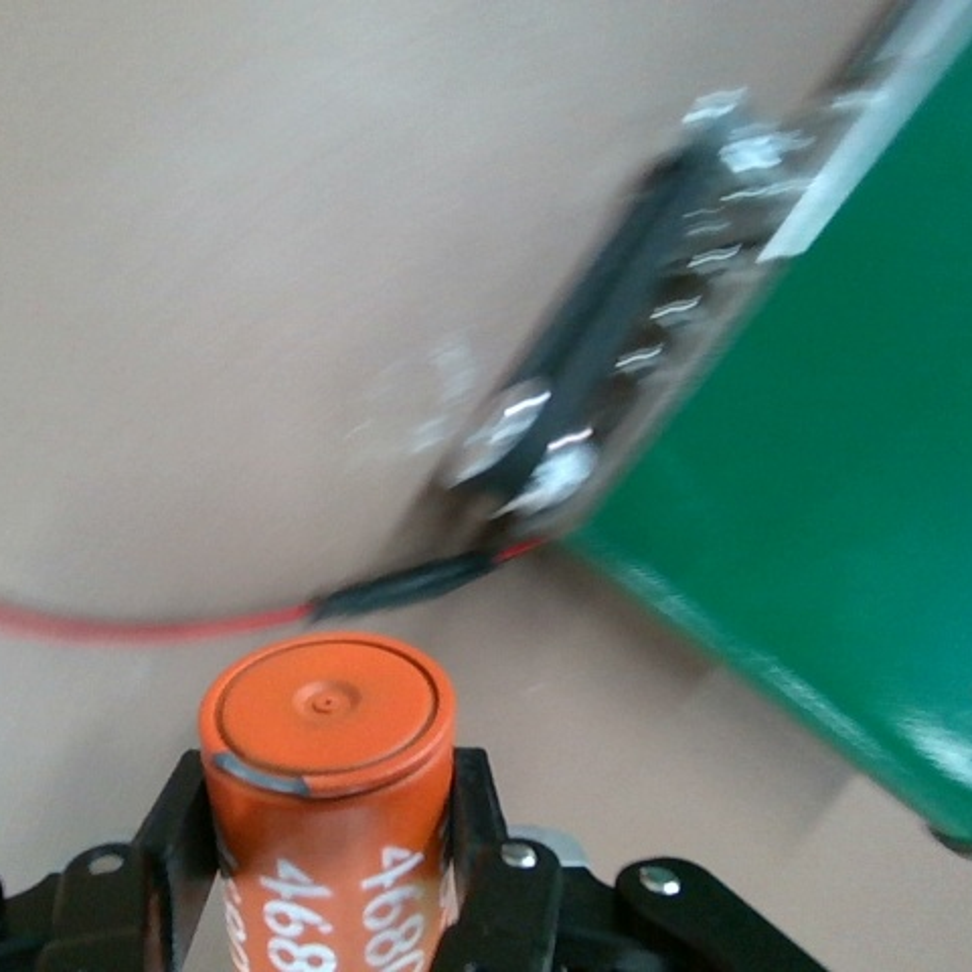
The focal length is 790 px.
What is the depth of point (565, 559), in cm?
25.0
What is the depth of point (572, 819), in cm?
26.3
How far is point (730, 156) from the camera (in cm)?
20.1
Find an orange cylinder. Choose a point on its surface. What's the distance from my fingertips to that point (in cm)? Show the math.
Where the fingertips would meet: at (335, 791), depth ≈ 16.4 cm
Orange cylinder: at (327, 730), depth ≈ 13.6 cm
Ahead = object depth - fingertip depth = 13.6 - 16.4 = -2.8 cm
Right of the fingertips ≈ 0.0 cm
Down from the fingertips ≈ -2.1 cm
Total distance = √(ahead² + right² + down²) = √((-2.8)² + 0.0² + (-2.1)²) = 3.5 cm
